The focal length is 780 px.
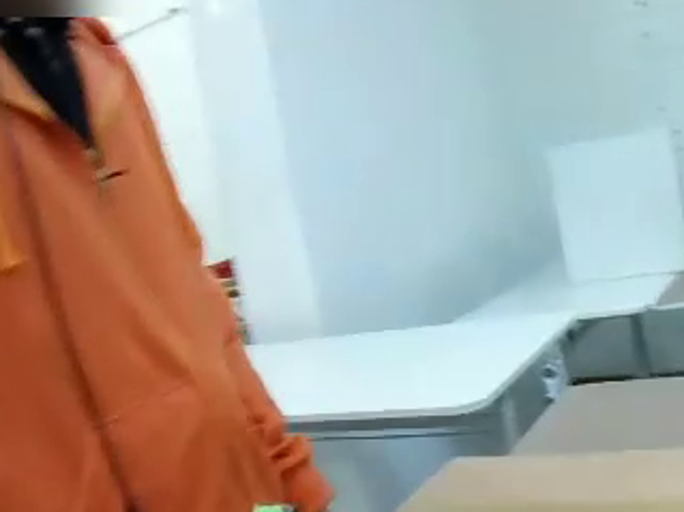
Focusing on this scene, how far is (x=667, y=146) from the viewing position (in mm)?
1924

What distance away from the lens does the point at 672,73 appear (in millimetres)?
2830

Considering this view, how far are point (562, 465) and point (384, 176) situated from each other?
1878 mm

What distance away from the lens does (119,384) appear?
53.0 cm

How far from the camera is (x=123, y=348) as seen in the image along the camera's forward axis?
1.764ft

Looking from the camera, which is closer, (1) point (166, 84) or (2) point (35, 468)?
(2) point (35, 468)

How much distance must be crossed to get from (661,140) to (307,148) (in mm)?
954

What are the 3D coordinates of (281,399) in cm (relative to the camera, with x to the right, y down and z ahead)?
(-11.2, 25.8, 139.2)

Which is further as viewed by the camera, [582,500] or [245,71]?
[245,71]

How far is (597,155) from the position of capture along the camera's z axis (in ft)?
6.583

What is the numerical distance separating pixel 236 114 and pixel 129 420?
1.658m

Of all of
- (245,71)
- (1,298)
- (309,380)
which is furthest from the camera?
(245,71)

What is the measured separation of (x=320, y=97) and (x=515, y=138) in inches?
50.65

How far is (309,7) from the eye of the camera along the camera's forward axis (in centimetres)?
215.6

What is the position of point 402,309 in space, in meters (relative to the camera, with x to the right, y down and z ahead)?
(0.184, 0.166, 2.399)

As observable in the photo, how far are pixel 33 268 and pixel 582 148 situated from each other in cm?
177.7

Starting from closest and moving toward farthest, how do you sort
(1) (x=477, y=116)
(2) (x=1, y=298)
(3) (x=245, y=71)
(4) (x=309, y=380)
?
(2) (x=1, y=298)
(4) (x=309, y=380)
(3) (x=245, y=71)
(1) (x=477, y=116)

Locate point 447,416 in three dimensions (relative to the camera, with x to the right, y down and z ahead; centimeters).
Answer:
(15.6, 24.3, 115.1)

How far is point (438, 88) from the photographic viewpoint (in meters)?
2.706

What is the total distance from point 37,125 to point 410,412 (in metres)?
0.808

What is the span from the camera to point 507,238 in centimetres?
306.4

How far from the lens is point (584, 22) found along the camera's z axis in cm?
295.1

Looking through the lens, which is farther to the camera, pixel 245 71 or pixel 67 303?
pixel 245 71
